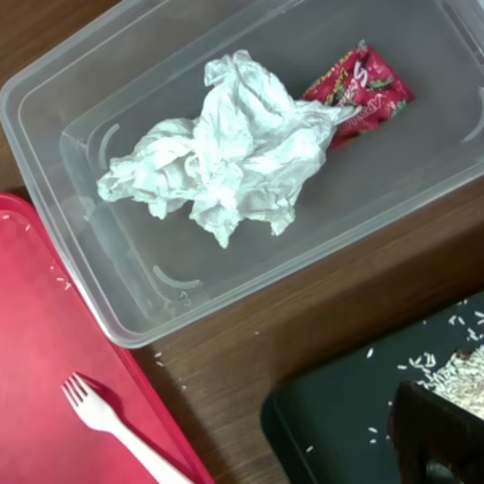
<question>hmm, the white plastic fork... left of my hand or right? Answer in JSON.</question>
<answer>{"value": "left"}</answer>
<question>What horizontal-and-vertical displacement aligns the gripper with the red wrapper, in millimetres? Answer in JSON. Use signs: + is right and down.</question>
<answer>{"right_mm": 127, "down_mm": -45}</answer>
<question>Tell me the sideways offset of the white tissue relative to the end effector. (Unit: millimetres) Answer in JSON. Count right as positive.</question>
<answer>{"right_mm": 33}</answer>
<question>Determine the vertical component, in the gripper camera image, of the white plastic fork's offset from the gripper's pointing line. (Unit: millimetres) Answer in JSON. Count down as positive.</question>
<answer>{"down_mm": 203}</answer>
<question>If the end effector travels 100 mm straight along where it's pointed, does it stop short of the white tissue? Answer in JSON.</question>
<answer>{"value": true}</answer>
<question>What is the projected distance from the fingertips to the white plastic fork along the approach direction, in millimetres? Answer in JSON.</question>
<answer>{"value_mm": 195}</answer>
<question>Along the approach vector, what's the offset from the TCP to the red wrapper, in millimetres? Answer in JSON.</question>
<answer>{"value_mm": 254}</answer>
